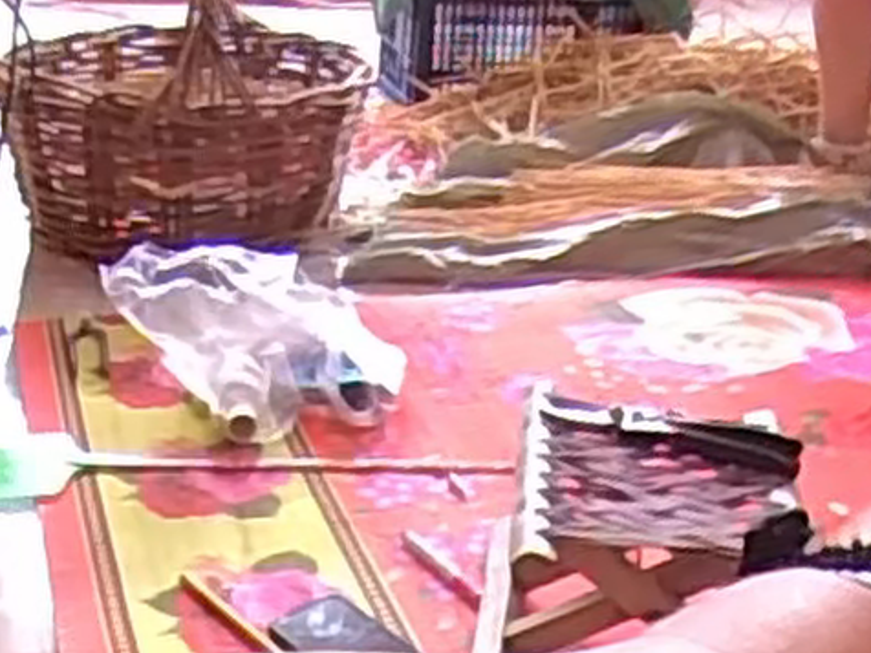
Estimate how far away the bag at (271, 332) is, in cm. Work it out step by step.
Opposite edges: (100, 271), (400, 391)
Actual span ≈ 33.8 cm
Span in pixels = √((400 − 100)² + (391 − 271)²) = 323 px
Focal length ≈ 1420 px
Depth = focal length × actual span ÷ span in pixels = 1420 × 33.8 ÷ 323 = 148.6 cm
